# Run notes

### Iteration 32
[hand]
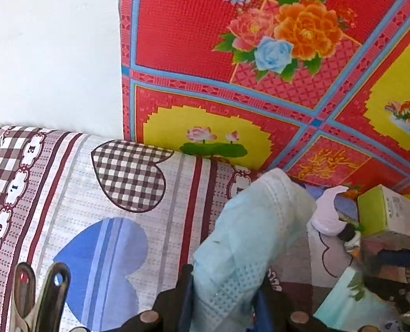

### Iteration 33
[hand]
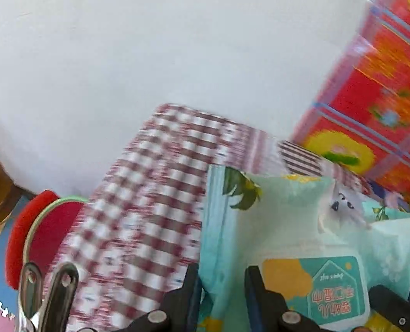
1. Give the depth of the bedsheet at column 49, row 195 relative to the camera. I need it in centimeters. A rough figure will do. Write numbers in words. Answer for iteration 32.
Sixteen centimetres
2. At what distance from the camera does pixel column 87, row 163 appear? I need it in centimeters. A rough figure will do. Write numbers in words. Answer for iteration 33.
Fifty-five centimetres
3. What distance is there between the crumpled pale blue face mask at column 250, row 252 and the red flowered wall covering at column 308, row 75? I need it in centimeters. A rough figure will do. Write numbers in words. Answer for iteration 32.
Twelve centimetres
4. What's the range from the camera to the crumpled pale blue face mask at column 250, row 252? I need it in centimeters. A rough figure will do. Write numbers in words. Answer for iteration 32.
Ten centimetres
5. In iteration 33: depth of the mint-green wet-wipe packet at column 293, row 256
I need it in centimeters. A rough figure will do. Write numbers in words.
Fourteen centimetres
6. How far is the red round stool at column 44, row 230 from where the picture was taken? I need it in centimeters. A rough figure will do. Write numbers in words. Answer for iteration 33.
Forty-nine centimetres
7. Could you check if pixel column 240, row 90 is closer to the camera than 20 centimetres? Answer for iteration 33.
No
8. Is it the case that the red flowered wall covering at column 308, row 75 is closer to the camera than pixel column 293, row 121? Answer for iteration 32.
Yes
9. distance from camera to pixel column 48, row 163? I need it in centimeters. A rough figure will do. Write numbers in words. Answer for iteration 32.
Eighteen centimetres
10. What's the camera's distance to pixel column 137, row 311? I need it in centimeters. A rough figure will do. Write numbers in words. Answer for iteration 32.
Thirteen centimetres
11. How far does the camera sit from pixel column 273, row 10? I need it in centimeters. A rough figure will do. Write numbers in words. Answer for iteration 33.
Twenty centimetres
